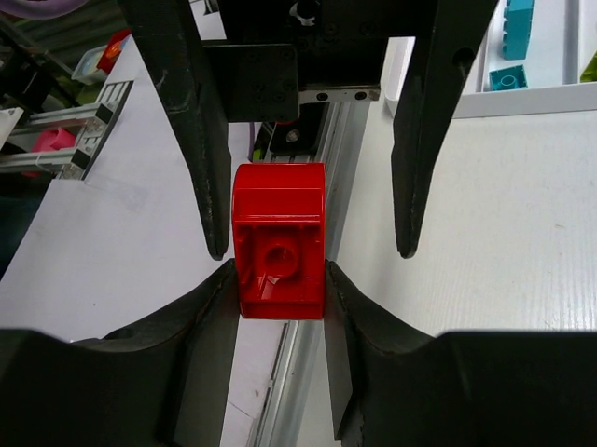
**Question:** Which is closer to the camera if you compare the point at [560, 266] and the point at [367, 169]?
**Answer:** point at [560, 266]

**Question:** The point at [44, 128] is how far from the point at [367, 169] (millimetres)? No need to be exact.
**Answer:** 793

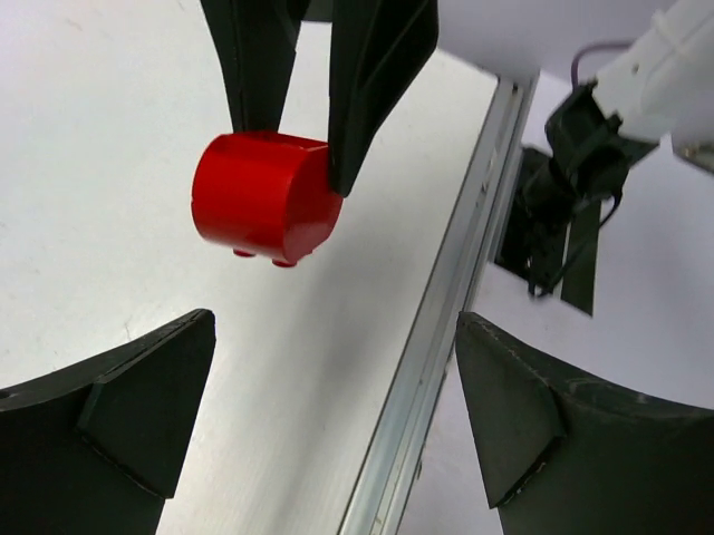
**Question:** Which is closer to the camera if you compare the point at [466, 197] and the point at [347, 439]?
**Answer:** point at [347, 439]

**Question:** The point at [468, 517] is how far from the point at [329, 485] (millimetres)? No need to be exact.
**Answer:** 108

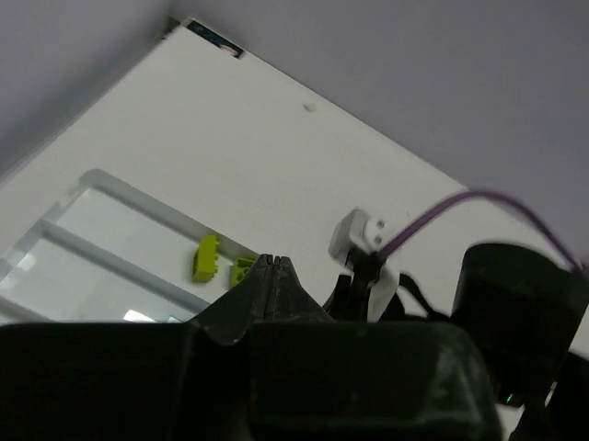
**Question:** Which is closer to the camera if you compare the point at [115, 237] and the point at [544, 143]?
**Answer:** point at [115, 237]

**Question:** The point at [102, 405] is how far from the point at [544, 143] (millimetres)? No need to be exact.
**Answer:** 807

